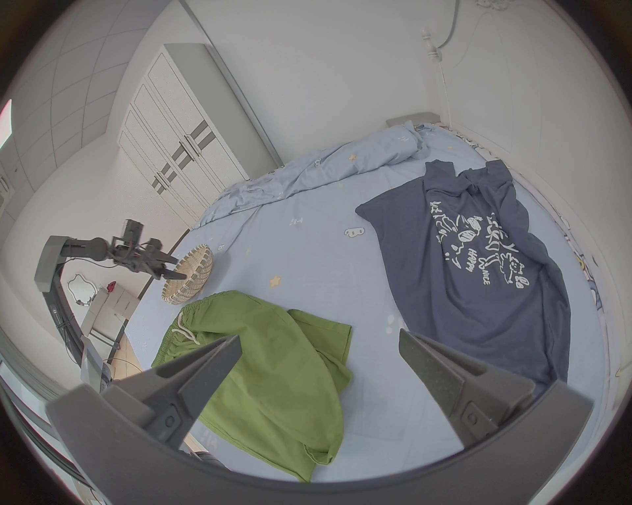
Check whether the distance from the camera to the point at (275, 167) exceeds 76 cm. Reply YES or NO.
YES
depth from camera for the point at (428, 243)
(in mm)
299 mm
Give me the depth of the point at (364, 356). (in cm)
23.0 cm
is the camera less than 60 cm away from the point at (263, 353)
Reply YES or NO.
YES
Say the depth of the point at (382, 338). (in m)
0.237 m
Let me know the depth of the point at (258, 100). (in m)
1.244 m
